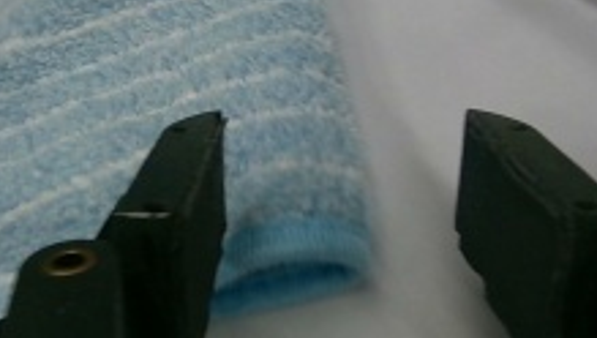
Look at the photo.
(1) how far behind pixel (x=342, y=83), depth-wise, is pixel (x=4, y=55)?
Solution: 3.0 cm
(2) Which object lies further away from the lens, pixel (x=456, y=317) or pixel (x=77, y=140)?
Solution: pixel (x=77, y=140)
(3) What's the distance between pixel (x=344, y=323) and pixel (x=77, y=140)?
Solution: 7.9 cm
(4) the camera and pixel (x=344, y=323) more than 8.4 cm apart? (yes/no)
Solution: yes
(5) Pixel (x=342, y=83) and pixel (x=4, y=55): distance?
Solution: 10.3 cm
